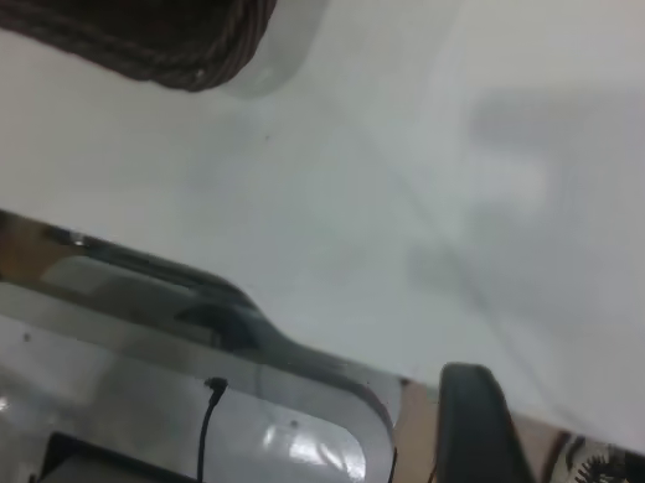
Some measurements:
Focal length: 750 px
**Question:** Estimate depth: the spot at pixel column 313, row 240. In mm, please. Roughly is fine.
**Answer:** 418mm

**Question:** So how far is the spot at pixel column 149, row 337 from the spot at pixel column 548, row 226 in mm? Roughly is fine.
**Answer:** 512mm

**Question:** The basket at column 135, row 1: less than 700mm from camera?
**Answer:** Yes

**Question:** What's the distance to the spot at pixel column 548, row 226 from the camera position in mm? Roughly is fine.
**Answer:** 397mm

